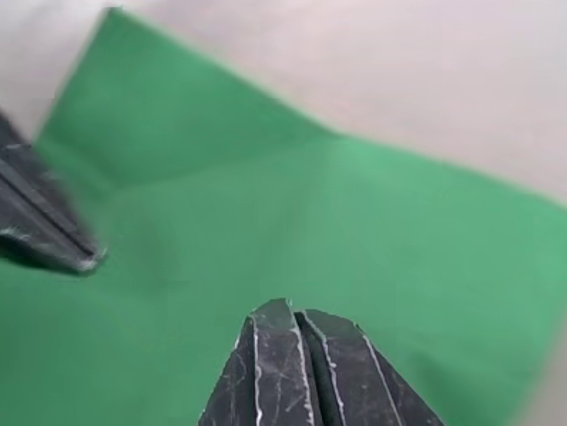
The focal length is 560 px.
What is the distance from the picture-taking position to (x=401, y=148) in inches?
6.31

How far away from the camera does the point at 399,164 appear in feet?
0.515

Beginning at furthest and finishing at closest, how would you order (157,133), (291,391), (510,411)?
1. (157,133)
2. (510,411)
3. (291,391)

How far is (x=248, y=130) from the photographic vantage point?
0.545 ft

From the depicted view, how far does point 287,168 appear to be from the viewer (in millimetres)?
158

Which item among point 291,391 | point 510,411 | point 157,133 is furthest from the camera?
point 157,133

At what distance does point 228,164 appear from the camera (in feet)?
0.531

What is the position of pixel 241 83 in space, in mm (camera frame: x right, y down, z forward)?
(-13, -39, 174)

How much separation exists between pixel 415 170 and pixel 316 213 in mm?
30

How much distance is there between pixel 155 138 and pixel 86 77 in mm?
39

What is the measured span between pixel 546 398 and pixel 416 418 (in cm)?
7.2

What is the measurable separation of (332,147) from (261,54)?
0.155ft

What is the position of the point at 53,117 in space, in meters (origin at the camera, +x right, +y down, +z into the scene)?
(-0.075, -0.031, 0.182)

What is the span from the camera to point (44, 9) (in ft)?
0.692

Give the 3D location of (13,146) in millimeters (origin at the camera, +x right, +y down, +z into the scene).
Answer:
(-60, -15, 123)

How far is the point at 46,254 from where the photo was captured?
12.1 cm

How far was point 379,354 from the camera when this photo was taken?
0.076m

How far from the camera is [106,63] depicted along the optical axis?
0.611 ft

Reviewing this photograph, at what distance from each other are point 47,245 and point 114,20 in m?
0.106

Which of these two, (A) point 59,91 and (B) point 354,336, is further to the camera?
(A) point 59,91

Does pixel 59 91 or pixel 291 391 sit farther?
pixel 59 91

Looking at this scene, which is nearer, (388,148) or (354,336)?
(354,336)

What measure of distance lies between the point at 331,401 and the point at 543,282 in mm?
87
